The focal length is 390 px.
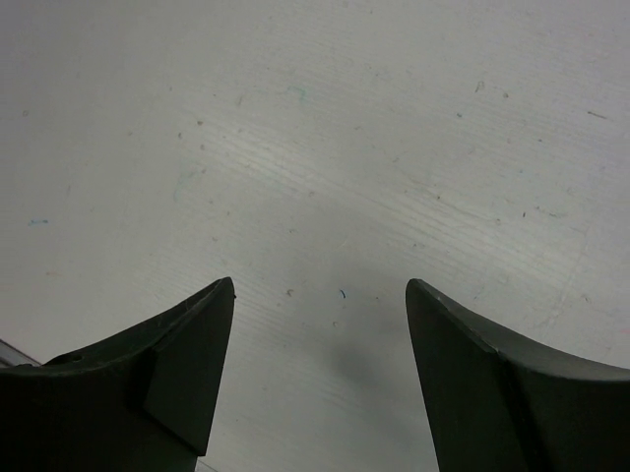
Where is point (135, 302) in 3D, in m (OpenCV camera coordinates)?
(-0.119, 0.038, 0.244)

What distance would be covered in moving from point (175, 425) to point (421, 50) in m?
0.225

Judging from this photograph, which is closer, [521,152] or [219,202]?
[521,152]

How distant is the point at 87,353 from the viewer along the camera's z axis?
0.258ft

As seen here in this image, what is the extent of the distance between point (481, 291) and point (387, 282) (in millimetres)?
51

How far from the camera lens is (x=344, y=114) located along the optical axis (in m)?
0.230

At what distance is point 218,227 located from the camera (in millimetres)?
238

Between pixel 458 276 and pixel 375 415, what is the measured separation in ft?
0.292

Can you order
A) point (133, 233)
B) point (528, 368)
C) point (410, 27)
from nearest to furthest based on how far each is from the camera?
point (528, 368), point (410, 27), point (133, 233)

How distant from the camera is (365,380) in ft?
0.708

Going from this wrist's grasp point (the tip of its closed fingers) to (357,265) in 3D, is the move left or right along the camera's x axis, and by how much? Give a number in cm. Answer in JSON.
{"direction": "right", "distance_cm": 2.1}

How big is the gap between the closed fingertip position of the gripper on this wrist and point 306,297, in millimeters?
77

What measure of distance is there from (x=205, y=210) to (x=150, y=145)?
6.0 cm

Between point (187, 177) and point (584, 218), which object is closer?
point (584, 218)

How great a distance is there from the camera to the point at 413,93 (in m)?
0.224

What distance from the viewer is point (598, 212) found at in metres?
0.202

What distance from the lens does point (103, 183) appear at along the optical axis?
0.837ft

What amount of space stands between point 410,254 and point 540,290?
0.070 m

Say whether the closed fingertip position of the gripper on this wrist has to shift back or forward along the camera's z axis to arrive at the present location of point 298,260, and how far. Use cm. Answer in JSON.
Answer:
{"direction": "forward", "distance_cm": 7.8}

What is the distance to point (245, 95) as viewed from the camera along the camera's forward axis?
0.242 metres

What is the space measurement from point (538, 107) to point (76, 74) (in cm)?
29.9

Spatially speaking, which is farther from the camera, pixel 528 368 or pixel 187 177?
pixel 187 177

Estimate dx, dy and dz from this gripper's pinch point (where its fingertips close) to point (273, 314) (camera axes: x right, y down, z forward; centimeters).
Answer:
(-2.8, 2.4, 7.8)

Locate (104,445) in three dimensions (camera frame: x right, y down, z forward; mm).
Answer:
(-37, 35, 65)

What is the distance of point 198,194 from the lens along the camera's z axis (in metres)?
0.242

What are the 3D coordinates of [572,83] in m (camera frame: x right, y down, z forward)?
(0.136, -0.087, 0.209)

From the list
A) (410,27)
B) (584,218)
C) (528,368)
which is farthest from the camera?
(410,27)
